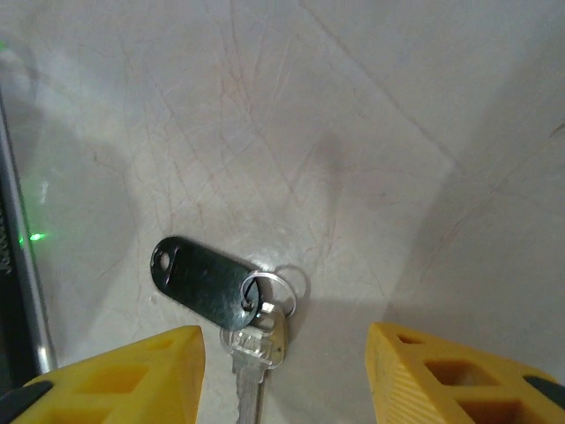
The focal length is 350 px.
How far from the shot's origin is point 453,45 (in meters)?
0.090

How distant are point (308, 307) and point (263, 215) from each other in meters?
0.032

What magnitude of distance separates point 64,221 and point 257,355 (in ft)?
0.357

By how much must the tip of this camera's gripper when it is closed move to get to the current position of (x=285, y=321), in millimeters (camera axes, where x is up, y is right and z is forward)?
(2, 1, 14)

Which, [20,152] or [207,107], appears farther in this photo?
[20,152]

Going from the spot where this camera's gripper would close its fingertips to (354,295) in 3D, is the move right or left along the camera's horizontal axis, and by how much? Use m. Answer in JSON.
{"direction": "right", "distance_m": 0.020}

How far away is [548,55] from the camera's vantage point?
0.081 m

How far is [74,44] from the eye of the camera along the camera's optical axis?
0.159m

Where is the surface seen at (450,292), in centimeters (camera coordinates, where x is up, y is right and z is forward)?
(-2.0, 4.4, 8.7)

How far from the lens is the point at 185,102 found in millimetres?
128

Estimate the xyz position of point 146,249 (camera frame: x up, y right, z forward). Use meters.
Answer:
(-0.014, -0.051, 0.133)

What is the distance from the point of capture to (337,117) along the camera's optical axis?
102mm

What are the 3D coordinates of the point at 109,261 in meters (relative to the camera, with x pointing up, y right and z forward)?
(-0.020, -0.069, 0.141)

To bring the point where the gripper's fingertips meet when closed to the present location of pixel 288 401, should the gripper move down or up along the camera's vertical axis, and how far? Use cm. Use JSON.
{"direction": "down", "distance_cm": 2.2}

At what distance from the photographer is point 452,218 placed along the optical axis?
0.289 ft

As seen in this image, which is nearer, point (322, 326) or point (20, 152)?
point (322, 326)

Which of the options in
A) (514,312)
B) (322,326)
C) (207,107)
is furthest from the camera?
(207,107)

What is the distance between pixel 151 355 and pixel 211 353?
47mm

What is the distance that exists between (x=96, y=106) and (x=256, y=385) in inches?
5.14

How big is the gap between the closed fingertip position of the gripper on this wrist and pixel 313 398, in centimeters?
2.3

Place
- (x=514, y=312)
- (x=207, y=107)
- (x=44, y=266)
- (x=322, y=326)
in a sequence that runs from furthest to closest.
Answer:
(x=44, y=266)
(x=207, y=107)
(x=322, y=326)
(x=514, y=312)

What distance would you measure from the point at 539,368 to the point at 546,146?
0.051 m

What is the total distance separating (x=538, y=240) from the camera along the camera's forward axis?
0.262 feet

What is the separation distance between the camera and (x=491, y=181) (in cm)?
8.5

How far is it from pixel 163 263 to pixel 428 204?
91 mm

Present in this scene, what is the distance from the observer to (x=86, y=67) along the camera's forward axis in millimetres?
154

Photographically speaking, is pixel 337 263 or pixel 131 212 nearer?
pixel 337 263
